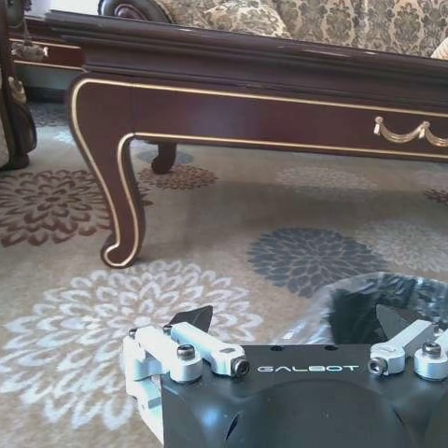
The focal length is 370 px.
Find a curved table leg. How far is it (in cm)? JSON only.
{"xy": [100, 105], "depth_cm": 69.3}
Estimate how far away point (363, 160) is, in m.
2.026
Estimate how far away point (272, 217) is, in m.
1.204
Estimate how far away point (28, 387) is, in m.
0.547
